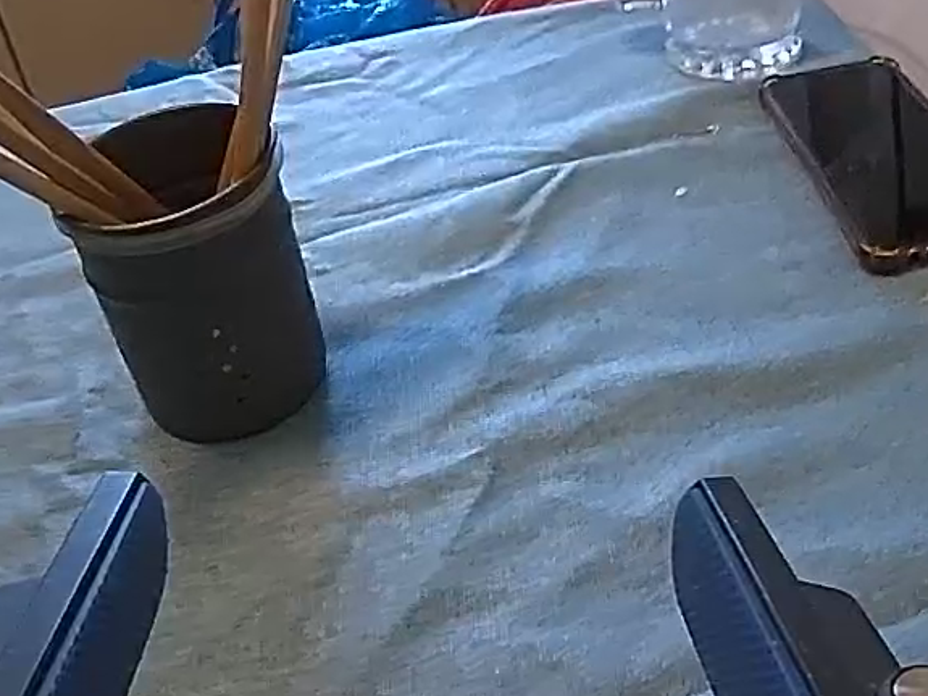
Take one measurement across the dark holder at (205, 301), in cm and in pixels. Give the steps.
Actual span ~ 12.4 cm
Opposite edges: (151, 115), (229, 439)
Apparent span = sqrt((229 - 151)**2 + (439 - 115)**2) = 333 px
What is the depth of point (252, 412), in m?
0.35
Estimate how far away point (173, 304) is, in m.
0.32
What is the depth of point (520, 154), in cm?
48.7
